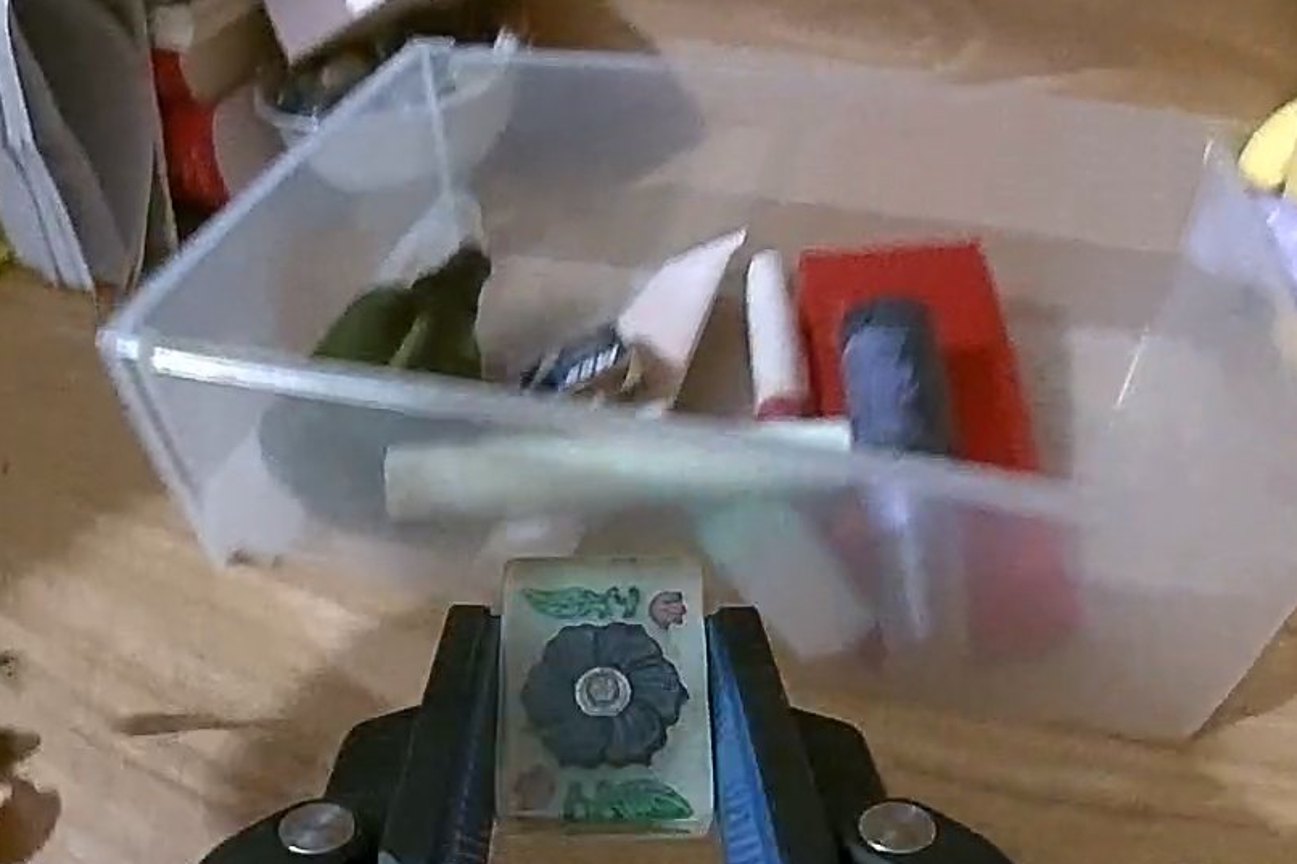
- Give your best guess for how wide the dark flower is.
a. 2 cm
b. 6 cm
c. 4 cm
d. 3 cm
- a. 2 cm
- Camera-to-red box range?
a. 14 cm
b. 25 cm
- b. 25 cm
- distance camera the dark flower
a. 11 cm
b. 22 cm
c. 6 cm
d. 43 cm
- a. 11 cm
